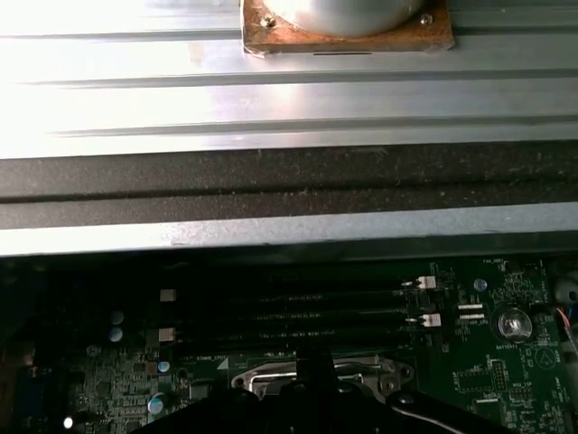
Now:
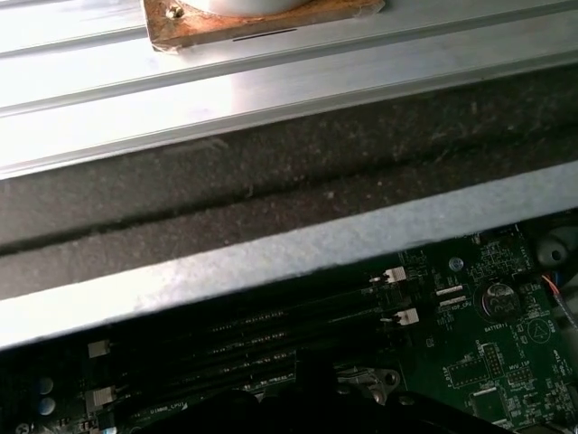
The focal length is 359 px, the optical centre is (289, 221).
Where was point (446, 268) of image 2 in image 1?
[471, 287]
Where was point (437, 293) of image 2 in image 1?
[459, 307]
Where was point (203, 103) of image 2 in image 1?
[279, 104]
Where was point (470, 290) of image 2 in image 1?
[489, 310]
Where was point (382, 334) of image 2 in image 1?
[405, 332]
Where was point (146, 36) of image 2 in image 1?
[240, 38]
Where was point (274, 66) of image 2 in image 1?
[346, 82]
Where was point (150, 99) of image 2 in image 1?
[234, 93]
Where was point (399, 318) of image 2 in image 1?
[424, 320]
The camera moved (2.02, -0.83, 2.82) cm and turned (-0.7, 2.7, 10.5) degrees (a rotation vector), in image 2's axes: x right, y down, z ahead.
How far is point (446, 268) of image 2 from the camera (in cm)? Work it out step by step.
Same point in image 1: (471, 287)
Lens distortion: small
Corrected for the turn = (471, 287) rotated by (0.7, -2.7, -10.5) degrees = (458, 249)
Parallax in y = 249 − 268 = -19 px
Pixels from centre = 249 − 221 = 28 px
Depth = (focal length × move down − pixels from centre × move ahead) ÷ parallax = (359 × (-0.83) − 28 × 2.82) ÷ (-19) = (-297.97 − 78.96) ÷ (-19) = -376.93 ÷ (-19) = 19.8 cm
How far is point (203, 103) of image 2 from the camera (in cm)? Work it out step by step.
Same point in image 1: (279, 104)
Lens distortion: small
Corrected for the turn = (279, 104) rotated by (0.7, -2.7, -10.5) degrees = (240, 104)
Parallax in x = 240 − 203 = 37 px
Pixels from centre = 240 − 289 = -49 px
Depth = (focal length × move right − pixels from centre × move ahead) ÷ parallax = (359 × 2.02 − (-49) × 2.82) ÷ 37 = (725.18 − (-138.18)) ÷ 37 = 863.36 ÷ 37 = 23.3 cm
